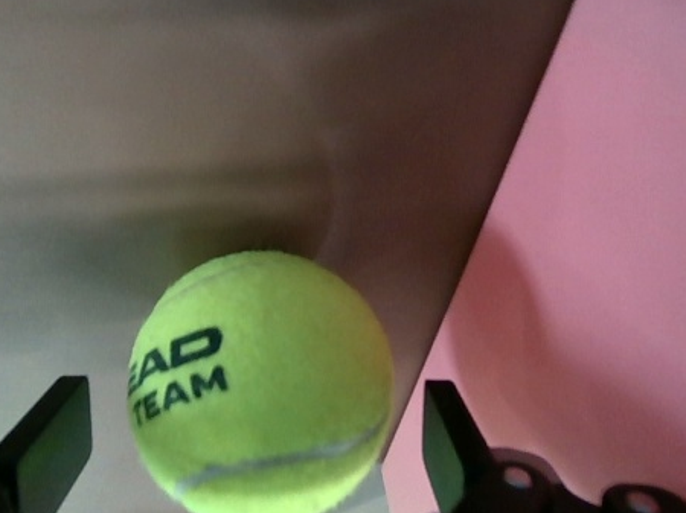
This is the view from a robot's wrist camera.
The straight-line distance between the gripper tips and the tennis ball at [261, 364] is 49 mm.
